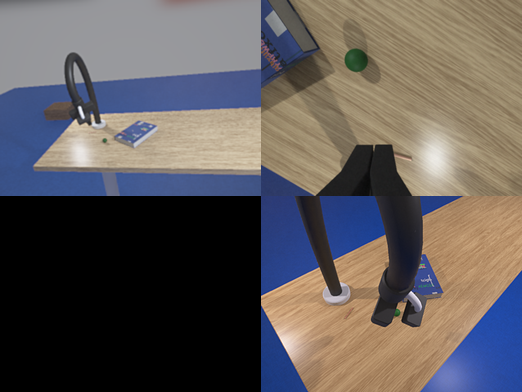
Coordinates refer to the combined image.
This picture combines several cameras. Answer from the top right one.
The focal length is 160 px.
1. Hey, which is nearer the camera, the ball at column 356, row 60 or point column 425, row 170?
ball at column 356, row 60
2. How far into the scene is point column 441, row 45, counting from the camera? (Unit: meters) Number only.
0.161
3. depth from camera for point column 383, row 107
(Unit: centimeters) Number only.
21.3
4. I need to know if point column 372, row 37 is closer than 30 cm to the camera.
yes
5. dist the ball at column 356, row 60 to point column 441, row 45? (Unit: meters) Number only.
0.088
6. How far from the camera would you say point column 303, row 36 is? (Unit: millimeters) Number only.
182
